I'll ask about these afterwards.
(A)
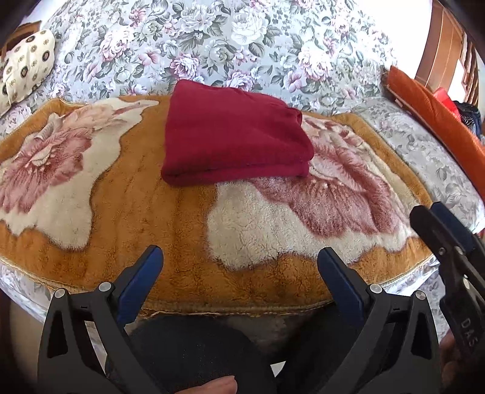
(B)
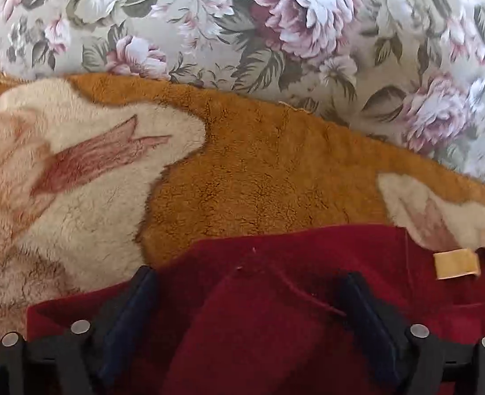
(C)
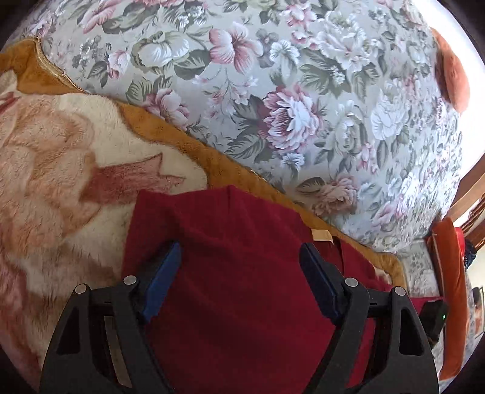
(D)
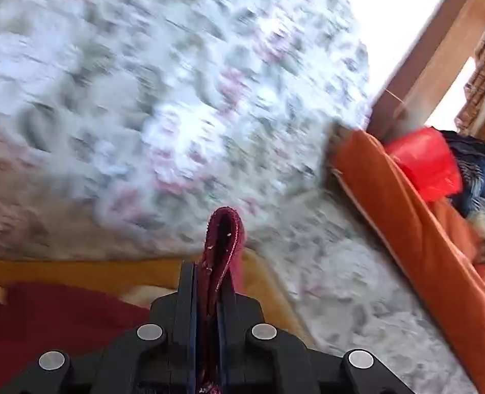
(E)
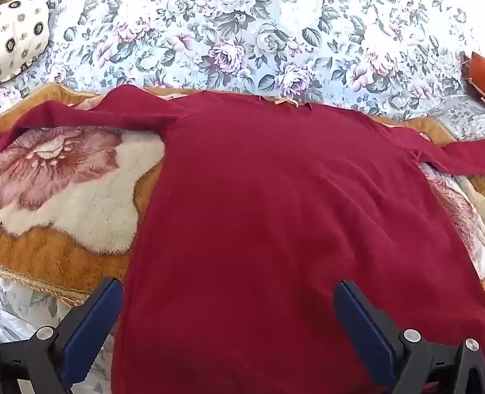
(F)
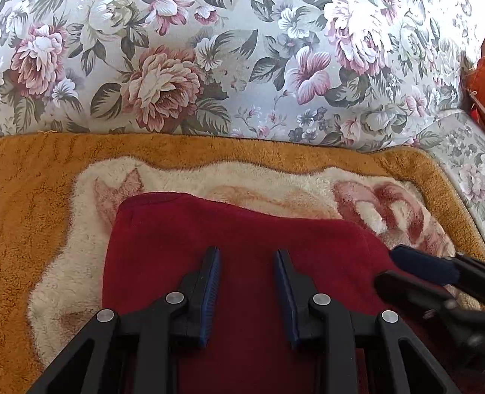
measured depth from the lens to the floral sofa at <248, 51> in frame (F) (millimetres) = 198
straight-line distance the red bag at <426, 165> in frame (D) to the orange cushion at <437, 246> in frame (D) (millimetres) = 502
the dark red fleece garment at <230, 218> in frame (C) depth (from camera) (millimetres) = 149
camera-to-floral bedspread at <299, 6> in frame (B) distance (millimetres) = 168
